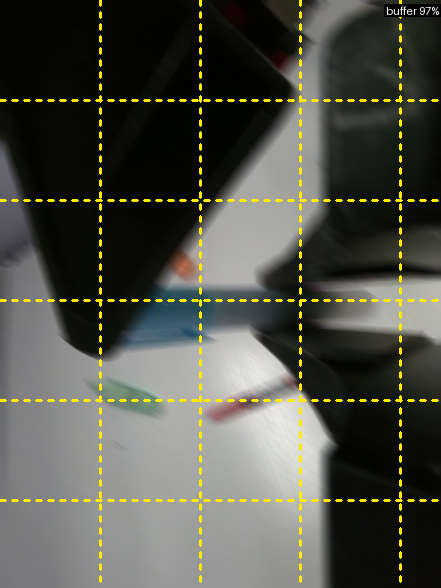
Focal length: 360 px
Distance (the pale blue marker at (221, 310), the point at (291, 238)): 13.2 inches.
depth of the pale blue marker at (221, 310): 4.4 inches.
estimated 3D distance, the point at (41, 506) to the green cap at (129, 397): 6.5 inches.
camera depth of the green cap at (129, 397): 16.5 inches.
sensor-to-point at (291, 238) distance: 16.9 inches.
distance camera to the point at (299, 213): 17.3 inches.
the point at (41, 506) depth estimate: 16.5 inches.
